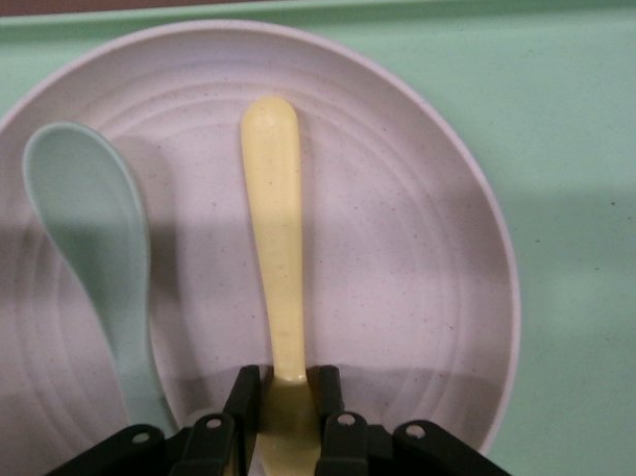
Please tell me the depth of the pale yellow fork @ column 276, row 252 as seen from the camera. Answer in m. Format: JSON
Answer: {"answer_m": 0.145}
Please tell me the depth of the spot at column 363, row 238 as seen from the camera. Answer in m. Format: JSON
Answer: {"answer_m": 0.155}
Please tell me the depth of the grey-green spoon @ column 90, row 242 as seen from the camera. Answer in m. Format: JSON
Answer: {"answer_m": 0.141}
